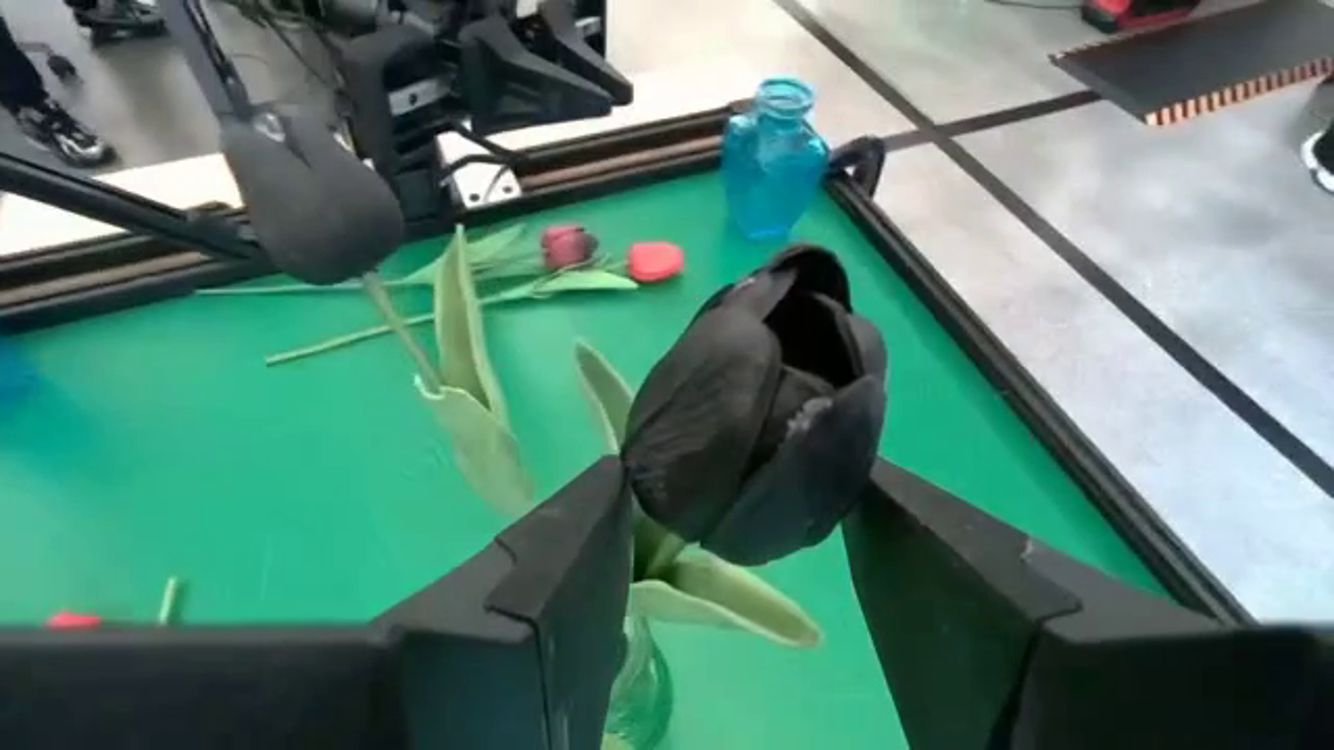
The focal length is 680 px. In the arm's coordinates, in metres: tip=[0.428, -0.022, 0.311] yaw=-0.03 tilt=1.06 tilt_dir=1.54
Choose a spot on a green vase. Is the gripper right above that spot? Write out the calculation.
Green vase: pixel (640, 688)
Going straight down, the gripper lands at: (730, 485)
Error right in the image ≈ -0.021 m
Error up in the image ≈ 0.029 m (measured in the arm's xy plane; from this camera angle, the point appears below the landing spot)
Image right, in the arm's axes = (cos(yaw), sin(yaw)) = (cos(-0.03), sin(-0.03)) = (1.000, -0.030)
Image up, in the arm's axes = (-sin(yaw), cos(yaw)) = (0.030, 1.000)
Move = error right · image right + error up · image up = -0.021 · (1.000, -0.030) + 0.029 · (0.030, 1.000) = (-0.020, 0.030) m
New position = tip + move = (0.428, -0.022) + (-0.020, 0.030) = (0.408, 0.008) m
Distance to move = √((-0.020)² + 0.030²) = 0.036 m
Lined up (within 0.02 m)? 0.036 ≥ 0.02, so no
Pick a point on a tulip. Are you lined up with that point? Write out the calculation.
Tulip: pixel (757, 413)
Going straight down, the gripper lands at: (730, 485)
Error right in the image ≈ 0.002 m
Error up in the image ≈ -0.001 m
Image right, in the arm's axes = (cos(yaw), sin(yaw)) = (cos(-0.03), sin(-0.03)) = (1.000, -0.030)
Image up, in the arm's axes = (-sin(yaw), cos(yaw)) = (0.030, 1.000)
Move = error right · image right + error up · image up = 0.002 · (1.000, -0.030) + (-0.001) · (0.030, 1.000) = (0.002, -0.001) m
New position = tip + move = (0.428, -0.022) + (0.002, -0.001) = (0.430, -0.023) m
Distance to move = √(0.002² + (-0.001)²) = 0.002 m
Lined up (within 0.02 m)? 0.002 < 0.02, so yes
